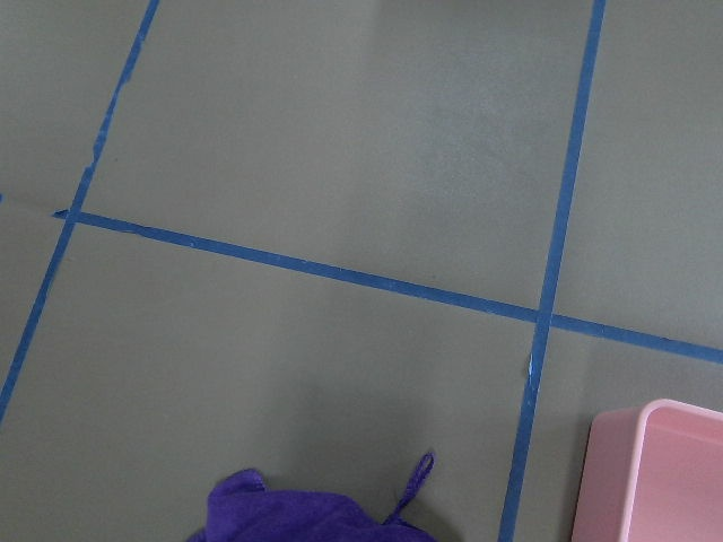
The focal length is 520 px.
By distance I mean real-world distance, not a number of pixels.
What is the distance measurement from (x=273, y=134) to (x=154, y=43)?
0.492ft

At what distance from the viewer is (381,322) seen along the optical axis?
0.402 meters

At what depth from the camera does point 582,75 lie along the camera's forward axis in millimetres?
432

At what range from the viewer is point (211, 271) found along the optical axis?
42.4 cm

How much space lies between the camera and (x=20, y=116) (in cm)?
47.1

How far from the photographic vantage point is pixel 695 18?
435mm

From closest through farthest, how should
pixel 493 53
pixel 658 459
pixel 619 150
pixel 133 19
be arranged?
pixel 658 459 < pixel 619 150 < pixel 493 53 < pixel 133 19

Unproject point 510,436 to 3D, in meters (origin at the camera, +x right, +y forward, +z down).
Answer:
(0.106, 0.376, 0.120)

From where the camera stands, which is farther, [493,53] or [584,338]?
[493,53]

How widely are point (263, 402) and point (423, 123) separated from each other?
25.9 centimetres

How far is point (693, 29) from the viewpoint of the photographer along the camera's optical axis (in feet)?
1.419

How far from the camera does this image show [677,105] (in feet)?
1.376

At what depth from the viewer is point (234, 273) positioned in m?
0.421

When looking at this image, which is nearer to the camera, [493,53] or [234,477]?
[234,477]

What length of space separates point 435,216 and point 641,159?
0.168 m

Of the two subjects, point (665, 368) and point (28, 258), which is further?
point (28, 258)

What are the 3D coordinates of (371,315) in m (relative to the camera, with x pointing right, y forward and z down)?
(0.006, 0.404, 0.036)

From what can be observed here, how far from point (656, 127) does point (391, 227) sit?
0.744ft

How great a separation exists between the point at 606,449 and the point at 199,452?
0.284 meters

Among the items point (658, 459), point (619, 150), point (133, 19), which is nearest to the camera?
point (658, 459)

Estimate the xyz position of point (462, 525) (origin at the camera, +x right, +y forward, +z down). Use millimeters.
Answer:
(70, 367, 180)

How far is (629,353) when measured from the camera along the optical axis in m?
0.380

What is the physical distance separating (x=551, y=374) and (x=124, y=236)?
0.357m
